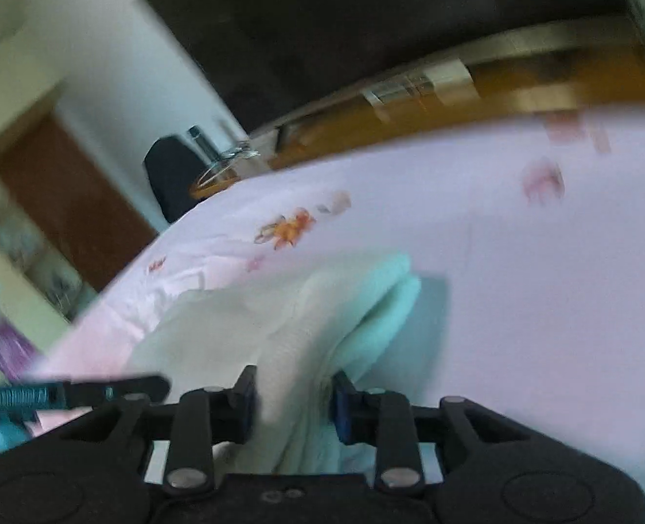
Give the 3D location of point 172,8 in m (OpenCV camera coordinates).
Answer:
(-0.451, -0.818, 0.874)

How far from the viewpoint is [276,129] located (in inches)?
44.59

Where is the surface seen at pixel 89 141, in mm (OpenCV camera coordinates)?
(-2139, -1183, 2779)

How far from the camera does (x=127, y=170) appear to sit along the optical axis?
2.88 meters

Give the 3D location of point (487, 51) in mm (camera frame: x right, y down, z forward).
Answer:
(327, -415, 574)

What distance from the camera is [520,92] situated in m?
0.53

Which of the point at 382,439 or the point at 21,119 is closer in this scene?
the point at 382,439

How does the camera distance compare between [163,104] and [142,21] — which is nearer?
[142,21]

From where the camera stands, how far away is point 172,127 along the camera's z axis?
1964 mm

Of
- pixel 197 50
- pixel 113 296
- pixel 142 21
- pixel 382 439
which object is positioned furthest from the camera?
pixel 142 21

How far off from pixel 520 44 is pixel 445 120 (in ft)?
0.75

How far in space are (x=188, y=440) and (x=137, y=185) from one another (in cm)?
345.5

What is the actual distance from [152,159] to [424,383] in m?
2.38

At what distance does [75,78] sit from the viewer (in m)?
2.07

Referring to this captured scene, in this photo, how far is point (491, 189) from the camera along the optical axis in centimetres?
23.6

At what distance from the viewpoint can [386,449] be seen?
0.07 metres

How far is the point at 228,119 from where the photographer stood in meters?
1.64

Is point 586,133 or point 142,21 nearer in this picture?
point 586,133

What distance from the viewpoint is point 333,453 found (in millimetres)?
122

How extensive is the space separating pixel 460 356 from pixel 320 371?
0.07 m

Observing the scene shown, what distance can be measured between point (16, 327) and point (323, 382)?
9.446 feet

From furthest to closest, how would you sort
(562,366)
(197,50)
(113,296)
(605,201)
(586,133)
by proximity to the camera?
(197,50) > (113,296) > (586,133) > (605,201) > (562,366)

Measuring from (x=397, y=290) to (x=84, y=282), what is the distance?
3346 millimetres
